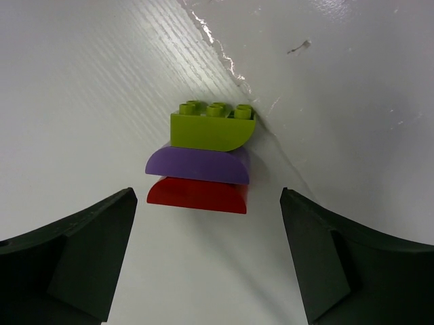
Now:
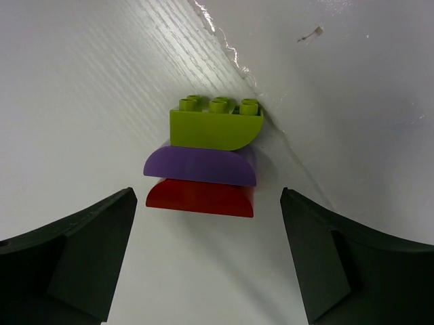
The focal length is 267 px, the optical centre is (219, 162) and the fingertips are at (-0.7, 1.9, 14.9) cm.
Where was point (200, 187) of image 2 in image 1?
[198, 185]
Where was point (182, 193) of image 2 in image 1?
[181, 191]
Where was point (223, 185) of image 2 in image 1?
[219, 183]
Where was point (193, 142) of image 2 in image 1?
[192, 143]
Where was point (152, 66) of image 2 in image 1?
[155, 74]
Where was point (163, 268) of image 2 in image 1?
[166, 264]
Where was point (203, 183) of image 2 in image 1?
[201, 181]
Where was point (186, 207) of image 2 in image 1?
[185, 204]
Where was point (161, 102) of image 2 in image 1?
[162, 106]
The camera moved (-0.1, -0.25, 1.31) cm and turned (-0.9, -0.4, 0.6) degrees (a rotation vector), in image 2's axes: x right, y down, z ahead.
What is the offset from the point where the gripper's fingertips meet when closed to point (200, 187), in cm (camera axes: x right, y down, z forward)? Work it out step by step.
Same point in image 1: (198, 185)
Lens distortion: small
Without the rotation = (198, 185) rotated by (0.9, 0.4, -0.6) degrees = (200, 181)
Parallax in y = 181 - 187 = -6 px, too small to triangulate
Estimated depth: about 14.8 cm
Right of the camera = (x - centre x) * depth / focal length = (200 - 219) * 14.8 / 267 = -1.1 cm
Down from the camera = (y - centre y) * depth / focal length = (187 - 162) * 14.8 / 267 = 1.4 cm
Offset = (right, down, depth) - fingertips = (-1.1, 1.4, 14.8) - (-0.7, 1.9, 14.9) = (-0.4, -0.5, -0.1) cm
Between the fingers? yes
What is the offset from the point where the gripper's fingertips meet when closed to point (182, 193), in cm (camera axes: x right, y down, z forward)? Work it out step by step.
Same point in image 1: (181, 191)
Lens distortion: small
Without the rotation = (181, 191) rotated by (0.9, 0.4, -0.6) degrees = (183, 187)
Parallax in y = 187 - 193 = -6 px, too small to triangulate
Estimated depth: about 15.0 cm
Right of the camera = (x - centre x) * depth / focal length = (182 - 219) * 15.0 / 267 = -2.1 cm
Down from the camera = (y - centre y) * depth / focal length = (193 - 162) * 15.0 / 267 = 1.7 cm
Offset = (right, down, depth) - fingertips = (-2.1, 1.7, 15.0) - (-0.7, 1.9, 14.9) = (-1.4, -0.2, 0.1) cm
Between the fingers? yes
